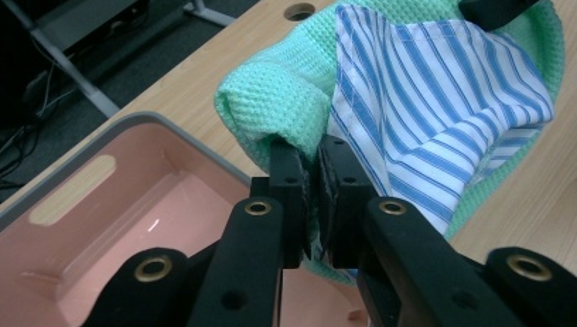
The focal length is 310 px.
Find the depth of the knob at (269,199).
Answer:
no knob visible
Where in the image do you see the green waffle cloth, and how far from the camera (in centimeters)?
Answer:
(289,81), 10.3 cm
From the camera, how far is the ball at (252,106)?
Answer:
not visible
